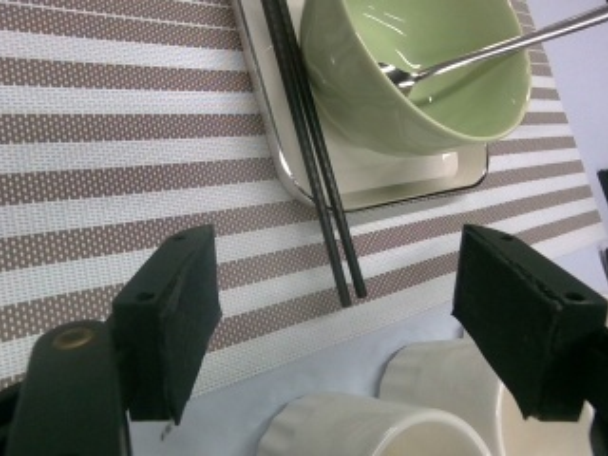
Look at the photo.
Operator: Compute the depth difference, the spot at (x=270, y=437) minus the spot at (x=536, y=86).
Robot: approximately -20cm
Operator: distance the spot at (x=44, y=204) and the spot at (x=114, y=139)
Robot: approximately 4cm
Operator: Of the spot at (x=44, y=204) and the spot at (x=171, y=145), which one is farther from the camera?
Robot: the spot at (x=171, y=145)
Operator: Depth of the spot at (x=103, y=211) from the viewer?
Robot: approximately 15cm
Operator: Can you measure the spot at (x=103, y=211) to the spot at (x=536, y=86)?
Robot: approximately 36cm
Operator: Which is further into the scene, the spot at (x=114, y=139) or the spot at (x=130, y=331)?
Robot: the spot at (x=114, y=139)
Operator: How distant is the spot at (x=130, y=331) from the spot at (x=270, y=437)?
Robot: approximately 11cm
